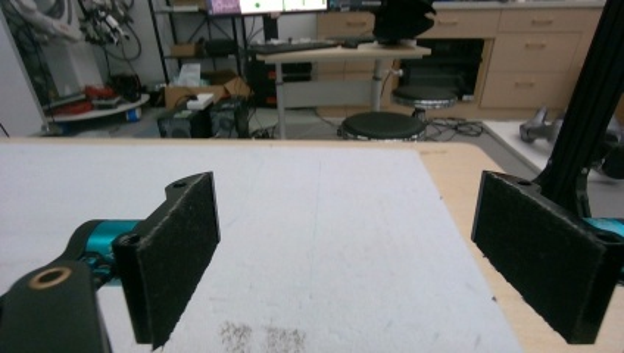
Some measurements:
Could you figure out which of point column 333, row 87 and point column 458, row 19 is farther away?
a: point column 333, row 87
b: point column 458, row 19

b

How much is the distance from point column 458, row 19 to point column 412, row 87?
a: 102 cm
b: 40 cm
c: 64 cm

a

Depth estimate for point column 21, row 119, please.
a: 197 cm
b: 99 cm
c: 278 cm
d: 140 cm

a

